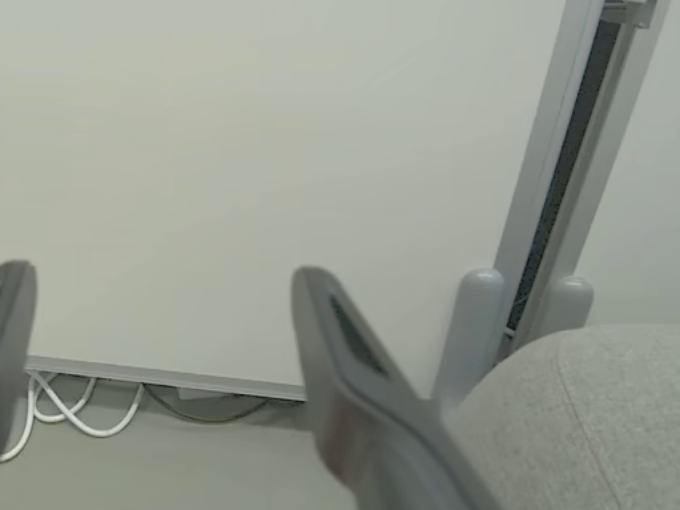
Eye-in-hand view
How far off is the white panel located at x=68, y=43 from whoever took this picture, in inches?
21.5 inches
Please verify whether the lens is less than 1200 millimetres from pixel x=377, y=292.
yep
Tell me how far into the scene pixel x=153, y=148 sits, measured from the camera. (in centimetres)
59.9 centimetres
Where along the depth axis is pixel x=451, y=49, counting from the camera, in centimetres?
58.7 centimetres
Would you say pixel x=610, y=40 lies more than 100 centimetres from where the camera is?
nope
